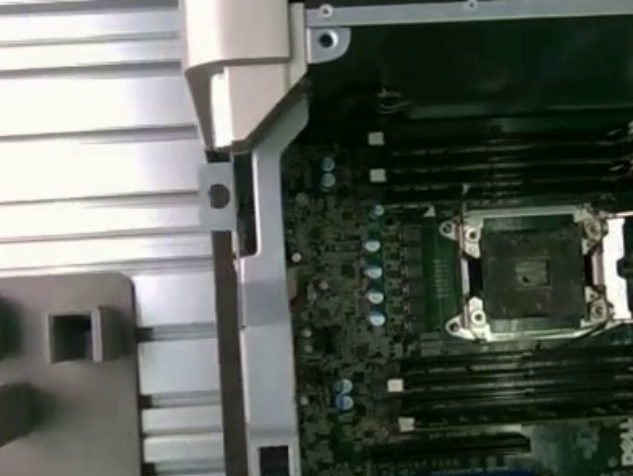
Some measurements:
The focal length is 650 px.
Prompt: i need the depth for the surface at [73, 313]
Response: Around 32.4 cm

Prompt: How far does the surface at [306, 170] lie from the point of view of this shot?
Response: Around 37.0 cm

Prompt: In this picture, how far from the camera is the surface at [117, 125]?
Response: Around 38.3 cm

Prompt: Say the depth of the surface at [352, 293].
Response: Around 36.5 cm

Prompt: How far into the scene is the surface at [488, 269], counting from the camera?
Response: Around 37.3 cm

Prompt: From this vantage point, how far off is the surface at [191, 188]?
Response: Around 38.4 cm

